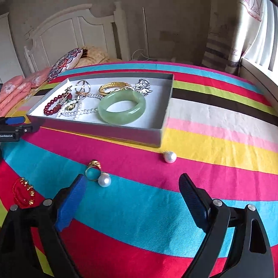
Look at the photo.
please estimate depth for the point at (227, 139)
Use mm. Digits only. 163
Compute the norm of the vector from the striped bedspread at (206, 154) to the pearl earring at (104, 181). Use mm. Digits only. 126
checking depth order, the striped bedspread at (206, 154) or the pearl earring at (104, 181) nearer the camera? pearl earring
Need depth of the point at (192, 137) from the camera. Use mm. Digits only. 171
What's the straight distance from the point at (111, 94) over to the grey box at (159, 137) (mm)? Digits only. 129
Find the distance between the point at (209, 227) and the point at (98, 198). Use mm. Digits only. 111
